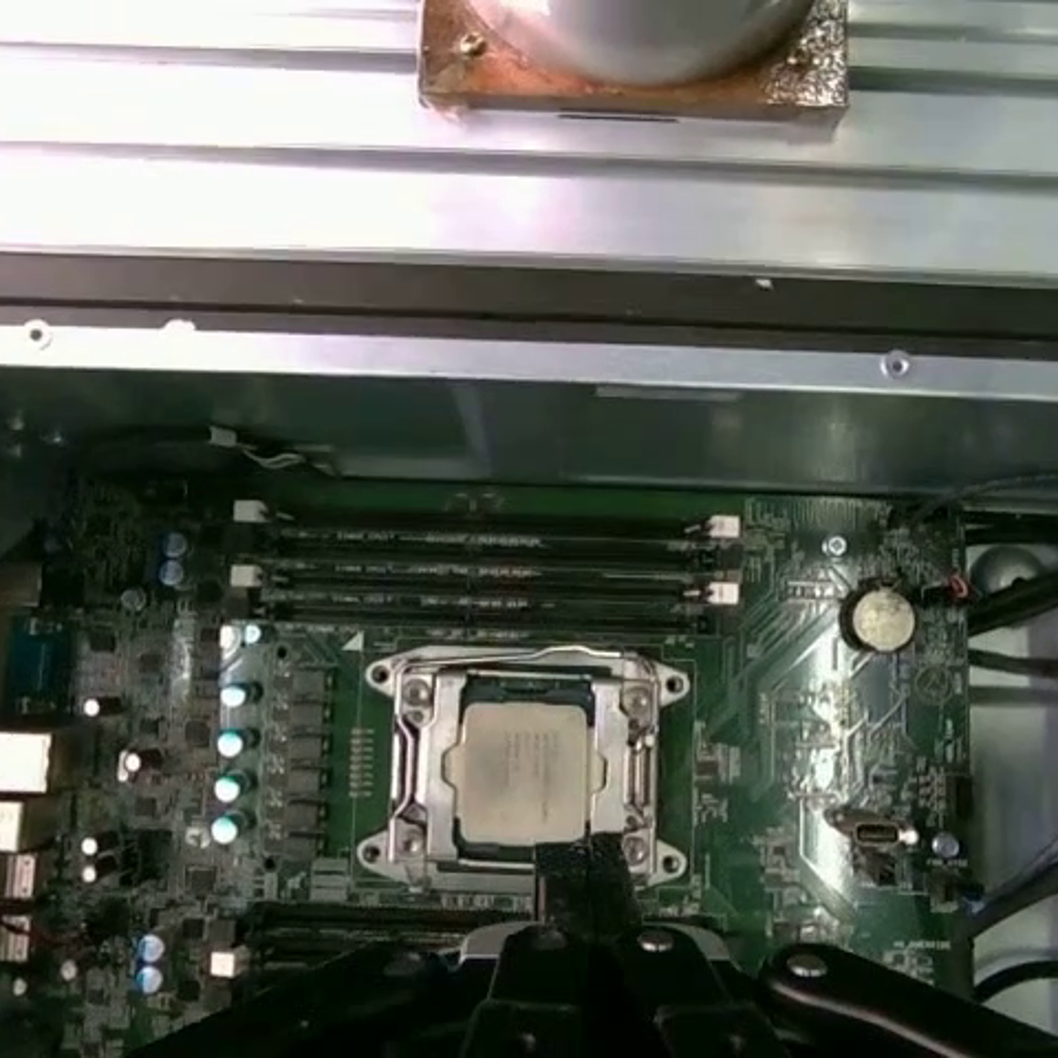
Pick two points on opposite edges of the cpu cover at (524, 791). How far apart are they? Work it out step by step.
Real size ≈ 6.7 cm
Edge pixels: (524, 649), (524, 869)
Size in the image = 869 - 649 = 220 px
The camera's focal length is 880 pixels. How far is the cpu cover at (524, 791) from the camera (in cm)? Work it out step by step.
Distance = focal length × real size / size in the image = 880 × 6.7 / 220 = 26.8 cm
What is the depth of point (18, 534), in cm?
23.5
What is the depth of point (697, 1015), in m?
0.093
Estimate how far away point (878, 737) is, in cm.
28.0
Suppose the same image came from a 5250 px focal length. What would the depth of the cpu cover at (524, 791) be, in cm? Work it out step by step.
Distance = focal length × real size / size in the image = 5250 × 6.7 / 220 = 159.9 cm
